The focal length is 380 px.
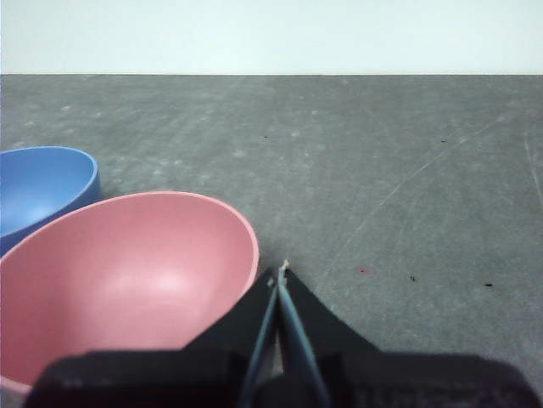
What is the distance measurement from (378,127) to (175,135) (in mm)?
281

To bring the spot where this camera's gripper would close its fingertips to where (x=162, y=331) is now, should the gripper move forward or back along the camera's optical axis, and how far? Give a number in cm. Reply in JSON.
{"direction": "forward", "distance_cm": 11.7}

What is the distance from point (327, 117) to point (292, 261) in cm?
30.9

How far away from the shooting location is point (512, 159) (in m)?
0.431

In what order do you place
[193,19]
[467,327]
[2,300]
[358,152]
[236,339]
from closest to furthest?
[236,339]
[2,300]
[467,327]
[358,152]
[193,19]

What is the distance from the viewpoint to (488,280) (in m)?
0.284

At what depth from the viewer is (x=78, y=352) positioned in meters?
0.228

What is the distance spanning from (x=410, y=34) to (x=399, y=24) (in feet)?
0.089

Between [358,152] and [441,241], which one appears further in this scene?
[358,152]

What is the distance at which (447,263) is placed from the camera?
30.1 centimetres

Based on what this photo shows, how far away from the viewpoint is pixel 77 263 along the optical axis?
248 mm

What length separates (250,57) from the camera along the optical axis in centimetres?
75.6

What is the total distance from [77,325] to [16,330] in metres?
0.038

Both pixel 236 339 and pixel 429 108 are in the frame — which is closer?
pixel 236 339

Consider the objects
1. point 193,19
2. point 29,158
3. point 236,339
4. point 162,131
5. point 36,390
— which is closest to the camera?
point 36,390

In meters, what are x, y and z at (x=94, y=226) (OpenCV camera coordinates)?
(-0.122, 0.016, 0.255)

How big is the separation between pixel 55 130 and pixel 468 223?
563mm

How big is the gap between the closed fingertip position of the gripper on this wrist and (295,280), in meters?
0.016

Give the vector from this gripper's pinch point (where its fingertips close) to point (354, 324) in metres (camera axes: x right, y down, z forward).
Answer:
(0.051, 0.056, 0.125)

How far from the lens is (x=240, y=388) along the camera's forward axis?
0.228 feet

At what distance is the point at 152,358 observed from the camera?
56 mm

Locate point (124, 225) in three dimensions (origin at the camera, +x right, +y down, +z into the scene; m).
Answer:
(-0.106, 0.016, 0.264)

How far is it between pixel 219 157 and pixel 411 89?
0.368 meters

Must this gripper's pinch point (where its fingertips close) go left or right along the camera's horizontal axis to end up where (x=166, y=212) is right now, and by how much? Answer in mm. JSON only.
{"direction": "left", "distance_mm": 78}

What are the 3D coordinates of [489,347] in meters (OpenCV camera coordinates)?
(0.132, 0.090, 0.239)

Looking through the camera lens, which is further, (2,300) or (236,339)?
(2,300)

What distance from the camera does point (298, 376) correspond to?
0.091 metres
